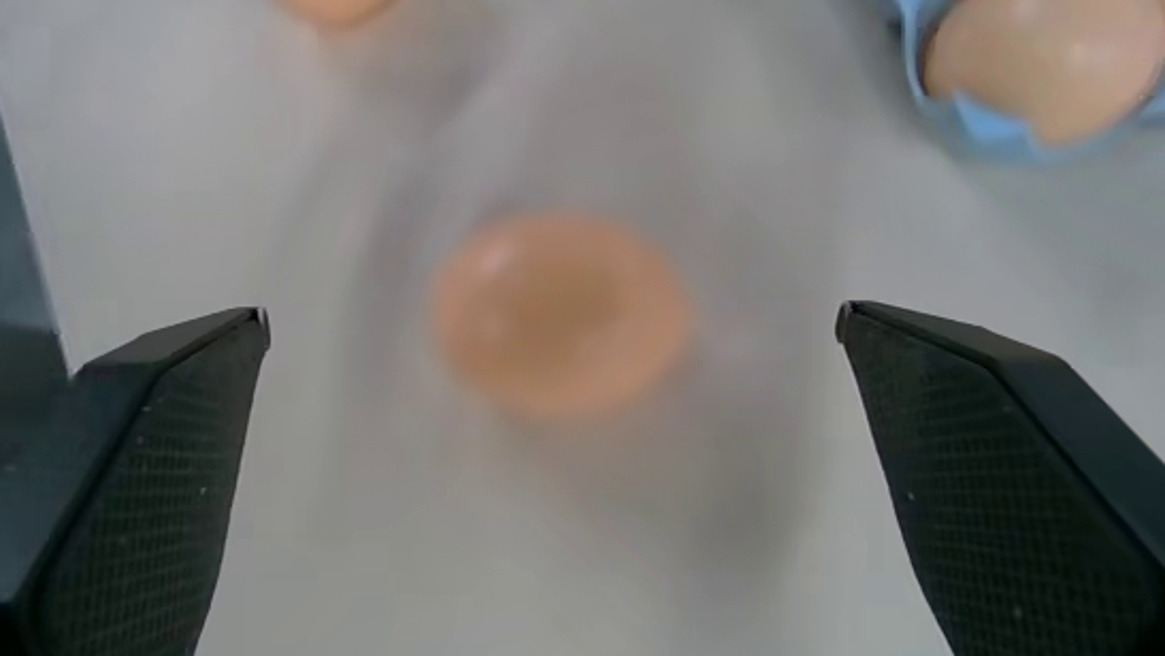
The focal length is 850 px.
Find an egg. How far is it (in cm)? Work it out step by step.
Location: (1059, 47)
Edge pixels: (957, 4), (1154, 85)
Size in the image = √((1154 - 957)² + (85 - 4)²) = 213 px
Physical size ≈ 4.5 cm
Depth = focal length × physical size / size in the image = 850 × 4.5 / 213 = 18.0 cm
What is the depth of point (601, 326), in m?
0.17
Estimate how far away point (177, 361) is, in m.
0.08
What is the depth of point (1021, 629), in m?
0.07
